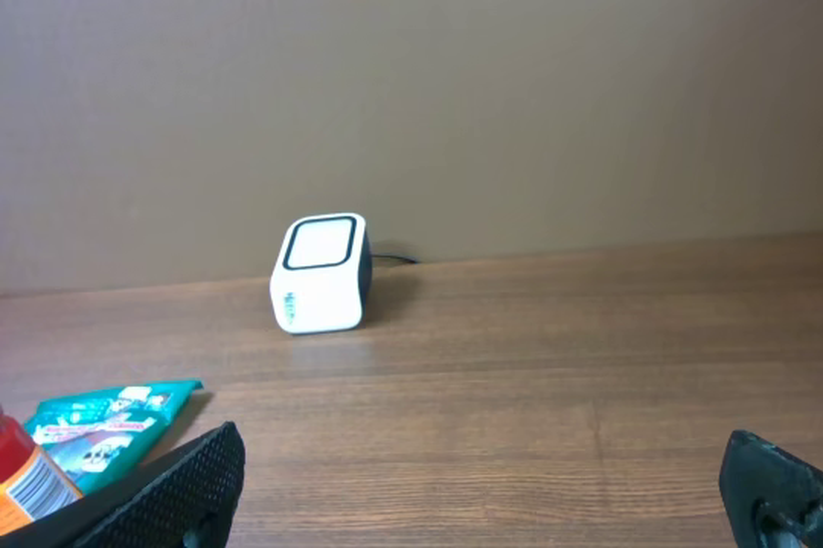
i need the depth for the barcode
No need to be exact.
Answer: 211 millimetres
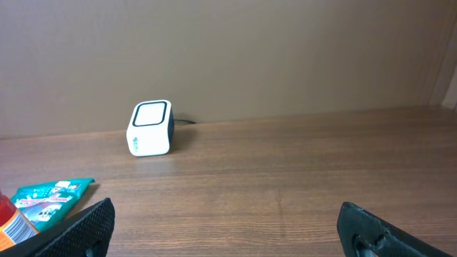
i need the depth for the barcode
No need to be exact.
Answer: 211 millimetres
